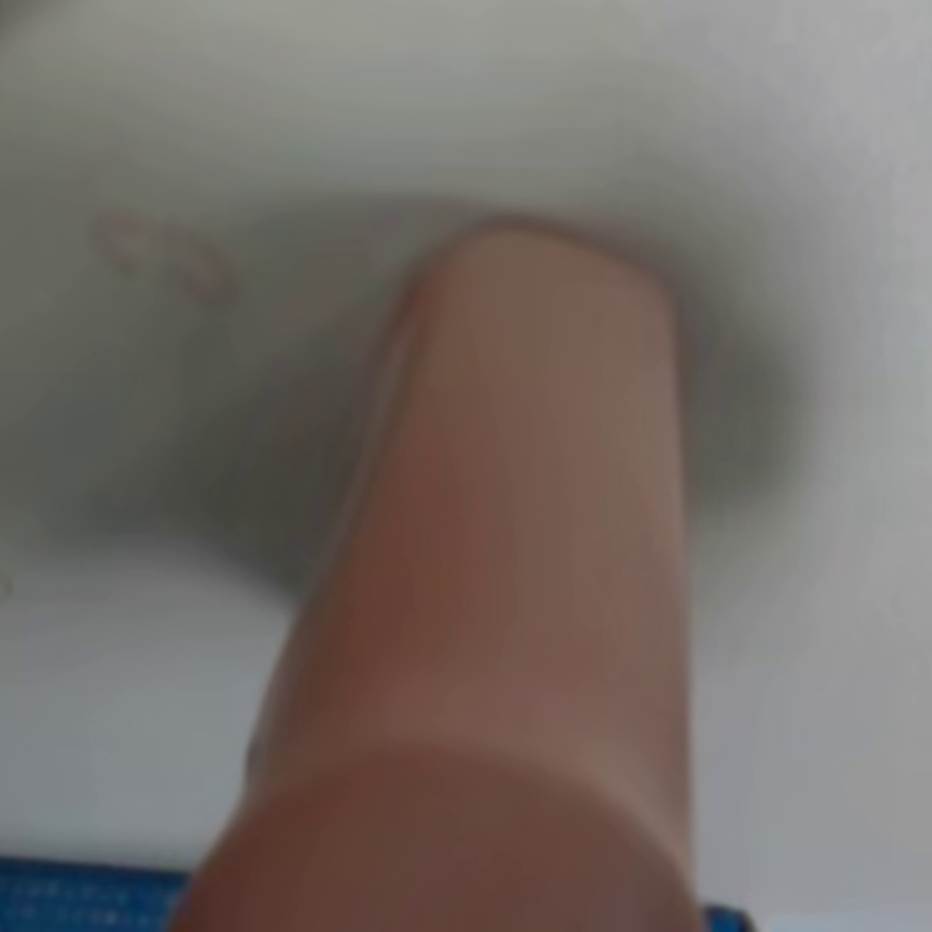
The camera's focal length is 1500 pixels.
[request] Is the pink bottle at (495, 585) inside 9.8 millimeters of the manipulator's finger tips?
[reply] nope
